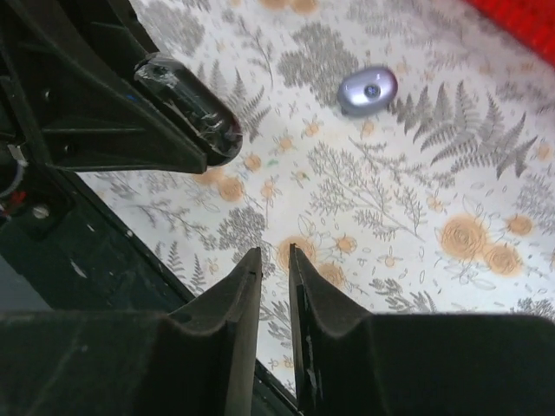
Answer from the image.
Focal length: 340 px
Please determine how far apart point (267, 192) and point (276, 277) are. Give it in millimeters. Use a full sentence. The segment joining point (267, 192) and point (276, 277) has a length of 95 mm.
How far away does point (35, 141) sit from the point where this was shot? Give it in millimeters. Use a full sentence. The camera's distance to point (35, 141) comes out to 170 mm.
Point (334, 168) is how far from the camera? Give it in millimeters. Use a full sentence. The range from the camera to point (334, 168) is 378 mm.
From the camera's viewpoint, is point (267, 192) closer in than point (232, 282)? No.
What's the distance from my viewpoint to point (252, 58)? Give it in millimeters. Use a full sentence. The distance from the camera to point (252, 58) is 417 mm.
